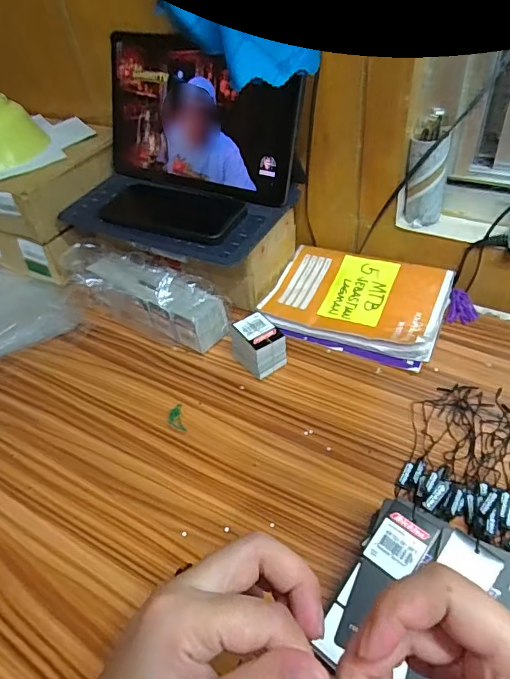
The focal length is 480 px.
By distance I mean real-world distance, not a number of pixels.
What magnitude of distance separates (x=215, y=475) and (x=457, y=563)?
0.711 feet

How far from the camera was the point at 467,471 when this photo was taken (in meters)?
0.425

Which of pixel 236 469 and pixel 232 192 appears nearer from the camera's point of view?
pixel 236 469

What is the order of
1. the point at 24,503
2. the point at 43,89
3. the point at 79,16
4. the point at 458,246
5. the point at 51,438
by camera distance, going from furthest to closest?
the point at 43,89, the point at 79,16, the point at 458,246, the point at 51,438, the point at 24,503

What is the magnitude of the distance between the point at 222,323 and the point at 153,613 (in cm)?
40.7

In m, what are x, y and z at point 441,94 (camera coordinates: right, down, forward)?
(0.202, -0.266, 0.518)

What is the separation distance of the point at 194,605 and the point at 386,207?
0.506 meters

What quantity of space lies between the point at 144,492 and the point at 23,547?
4.44 inches

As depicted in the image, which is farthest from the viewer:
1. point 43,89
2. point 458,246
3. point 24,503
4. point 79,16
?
point 43,89

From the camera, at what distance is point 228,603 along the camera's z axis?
177 mm

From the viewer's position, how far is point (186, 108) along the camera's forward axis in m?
0.582

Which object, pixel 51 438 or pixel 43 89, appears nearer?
pixel 51 438

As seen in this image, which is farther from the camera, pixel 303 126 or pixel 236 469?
pixel 303 126

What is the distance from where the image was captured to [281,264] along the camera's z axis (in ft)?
2.055

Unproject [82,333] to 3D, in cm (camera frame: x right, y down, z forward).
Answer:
(-21.8, -0.7, 60.5)

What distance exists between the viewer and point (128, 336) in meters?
0.597

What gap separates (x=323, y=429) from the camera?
1.567 feet

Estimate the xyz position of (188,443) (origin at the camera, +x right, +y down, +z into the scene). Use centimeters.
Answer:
(-6.6, 10.5, 47.9)

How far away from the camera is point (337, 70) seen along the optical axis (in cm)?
50.3

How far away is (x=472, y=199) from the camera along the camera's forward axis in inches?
22.75

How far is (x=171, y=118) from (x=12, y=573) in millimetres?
522

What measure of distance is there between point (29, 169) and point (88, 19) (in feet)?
0.697

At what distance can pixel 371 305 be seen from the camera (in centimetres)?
57.4
